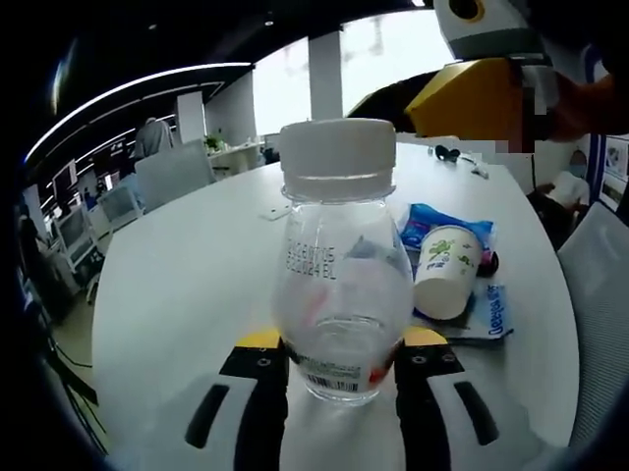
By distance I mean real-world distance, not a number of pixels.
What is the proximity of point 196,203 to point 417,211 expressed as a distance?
0.655 m

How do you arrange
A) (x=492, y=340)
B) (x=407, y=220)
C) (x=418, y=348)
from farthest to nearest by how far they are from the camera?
1. (x=407, y=220)
2. (x=492, y=340)
3. (x=418, y=348)

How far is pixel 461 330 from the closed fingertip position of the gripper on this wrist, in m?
0.135

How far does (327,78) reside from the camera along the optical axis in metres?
2.416

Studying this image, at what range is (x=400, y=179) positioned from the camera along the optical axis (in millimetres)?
631

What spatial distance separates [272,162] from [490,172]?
2.368m

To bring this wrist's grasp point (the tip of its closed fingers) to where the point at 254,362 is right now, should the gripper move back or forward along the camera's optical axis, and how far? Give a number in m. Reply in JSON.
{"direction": "back", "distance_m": 0.050}

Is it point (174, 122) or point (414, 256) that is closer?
point (414, 256)

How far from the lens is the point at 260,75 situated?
3086mm

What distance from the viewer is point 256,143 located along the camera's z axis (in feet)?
9.679

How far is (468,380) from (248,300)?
0.233 meters

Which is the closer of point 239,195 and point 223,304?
point 223,304

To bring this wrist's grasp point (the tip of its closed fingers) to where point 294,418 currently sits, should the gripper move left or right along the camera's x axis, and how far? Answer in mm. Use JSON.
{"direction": "left", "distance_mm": 29}

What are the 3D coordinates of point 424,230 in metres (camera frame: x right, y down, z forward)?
(0.127, -0.016, 0.276)

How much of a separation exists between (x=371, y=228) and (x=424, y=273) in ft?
0.421

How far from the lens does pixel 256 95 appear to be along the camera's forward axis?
3.407 meters

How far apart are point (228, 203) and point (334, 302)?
566 millimetres

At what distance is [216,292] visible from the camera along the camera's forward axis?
236 mm

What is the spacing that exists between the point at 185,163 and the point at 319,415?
1.224 meters

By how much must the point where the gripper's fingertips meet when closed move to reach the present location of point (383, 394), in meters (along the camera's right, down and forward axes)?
(0.042, 0.073, 0.006)

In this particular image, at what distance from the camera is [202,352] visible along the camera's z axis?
16.0cm

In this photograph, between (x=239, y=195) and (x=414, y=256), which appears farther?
(x=239, y=195)

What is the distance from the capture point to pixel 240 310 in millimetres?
214

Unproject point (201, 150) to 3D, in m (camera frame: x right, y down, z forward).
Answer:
(-0.752, -0.517, 0.921)

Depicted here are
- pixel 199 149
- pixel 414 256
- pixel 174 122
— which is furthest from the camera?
pixel 174 122

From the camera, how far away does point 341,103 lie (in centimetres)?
253.2

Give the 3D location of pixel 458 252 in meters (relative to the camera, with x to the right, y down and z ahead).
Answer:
(0.115, 0.010, 0.168)
